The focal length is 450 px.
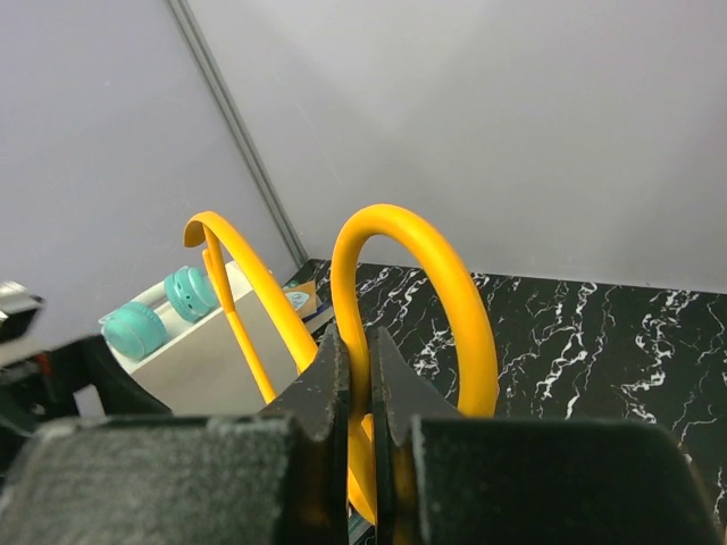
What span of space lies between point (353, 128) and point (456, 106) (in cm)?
22.5

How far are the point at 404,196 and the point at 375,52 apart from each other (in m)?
0.287

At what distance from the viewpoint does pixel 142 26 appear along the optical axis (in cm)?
86.3

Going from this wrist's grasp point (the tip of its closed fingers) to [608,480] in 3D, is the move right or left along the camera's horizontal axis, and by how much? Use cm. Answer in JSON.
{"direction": "right", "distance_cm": 1.9}

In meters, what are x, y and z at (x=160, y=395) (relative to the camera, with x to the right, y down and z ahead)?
(-0.279, 0.159, 0.595)

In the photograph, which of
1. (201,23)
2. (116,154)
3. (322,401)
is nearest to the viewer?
(322,401)

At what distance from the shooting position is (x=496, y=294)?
0.889 m

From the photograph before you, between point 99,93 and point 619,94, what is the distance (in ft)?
2.885

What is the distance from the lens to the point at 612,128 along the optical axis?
653mm

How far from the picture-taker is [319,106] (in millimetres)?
896

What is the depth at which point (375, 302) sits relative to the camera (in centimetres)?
99.8

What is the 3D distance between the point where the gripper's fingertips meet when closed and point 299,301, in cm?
85.0

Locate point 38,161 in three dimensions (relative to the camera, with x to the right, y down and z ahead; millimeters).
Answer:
(-564, -198, 751)

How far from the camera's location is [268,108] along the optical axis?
971 millimetres

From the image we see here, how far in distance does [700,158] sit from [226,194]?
2.992 ft

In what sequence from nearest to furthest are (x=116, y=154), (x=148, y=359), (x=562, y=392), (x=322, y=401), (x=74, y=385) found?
(x=322, y=401), (x=74, y=385), (x=148, y=359), (x=562, y=392), (x=116, y=154)

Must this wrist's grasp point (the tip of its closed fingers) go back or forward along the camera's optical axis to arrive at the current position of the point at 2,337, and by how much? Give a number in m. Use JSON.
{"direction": "forward", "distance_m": 0.232}

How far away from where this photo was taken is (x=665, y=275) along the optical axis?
0.756m

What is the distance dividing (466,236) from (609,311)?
0.304m

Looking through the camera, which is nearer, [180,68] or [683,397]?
[683,397]

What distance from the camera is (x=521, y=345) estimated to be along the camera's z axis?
30.00 inches

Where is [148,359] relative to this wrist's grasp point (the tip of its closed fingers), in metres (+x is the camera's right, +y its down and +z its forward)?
(-0.286, 0.088, 0.429)

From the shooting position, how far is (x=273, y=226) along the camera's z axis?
117.1 centimetres

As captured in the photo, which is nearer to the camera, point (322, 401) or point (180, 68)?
point (322, 401)

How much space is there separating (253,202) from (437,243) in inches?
42.64

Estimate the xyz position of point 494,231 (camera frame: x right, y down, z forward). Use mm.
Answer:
(250, -92, 878)
